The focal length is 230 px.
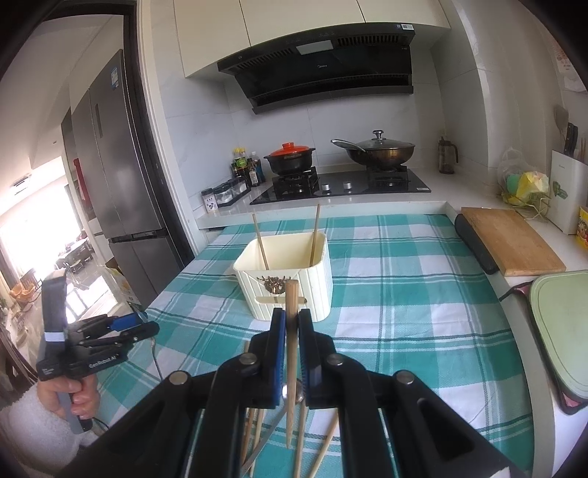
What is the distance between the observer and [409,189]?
0.761 meters

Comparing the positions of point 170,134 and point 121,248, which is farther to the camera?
point 121,248

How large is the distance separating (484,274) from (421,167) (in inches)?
36.33

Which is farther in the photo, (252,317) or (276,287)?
(252,317)

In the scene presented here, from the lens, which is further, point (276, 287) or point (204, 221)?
point (204, 221)

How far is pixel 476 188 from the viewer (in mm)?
673

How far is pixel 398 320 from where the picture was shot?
1.192ft

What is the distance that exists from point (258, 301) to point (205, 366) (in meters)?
0.164

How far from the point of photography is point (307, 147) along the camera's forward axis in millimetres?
981

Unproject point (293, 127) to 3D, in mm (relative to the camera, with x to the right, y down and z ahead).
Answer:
(18, -740, 1174)

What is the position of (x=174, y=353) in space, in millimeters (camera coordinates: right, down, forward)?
(-242, 206, 395)

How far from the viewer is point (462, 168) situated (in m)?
0.799

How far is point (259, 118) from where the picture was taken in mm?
1189

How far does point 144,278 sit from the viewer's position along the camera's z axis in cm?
133.4

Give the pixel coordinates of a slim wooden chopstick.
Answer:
(291, 353)

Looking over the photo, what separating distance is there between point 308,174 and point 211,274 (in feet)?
2.164

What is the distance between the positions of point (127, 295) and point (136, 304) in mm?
138

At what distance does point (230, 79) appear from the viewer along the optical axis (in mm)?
1064
